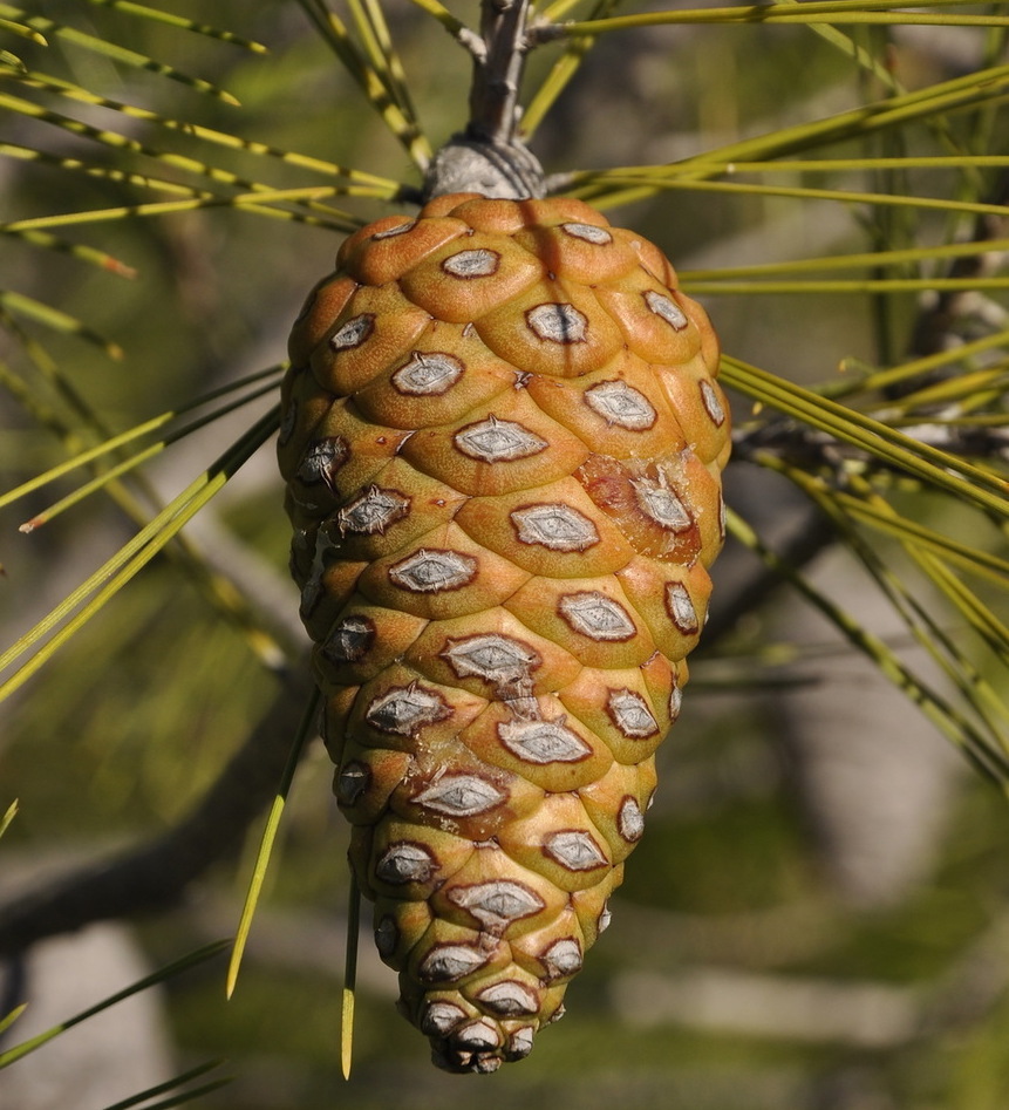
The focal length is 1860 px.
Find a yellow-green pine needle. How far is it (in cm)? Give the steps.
Position in the image: (270, 842)
Edges: (227, 996), (316, 689)
Size in pixels = √((316 - 227)² + (996 - 689)²) = 320 px
Real size ≈ 3.5 cm
Depth = focal length × real size / size in pixels = 1860 × 3.5 / 320 = 20.3 cm
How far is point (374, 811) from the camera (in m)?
0.200
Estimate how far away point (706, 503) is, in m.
0.210
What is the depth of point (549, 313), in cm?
20.4
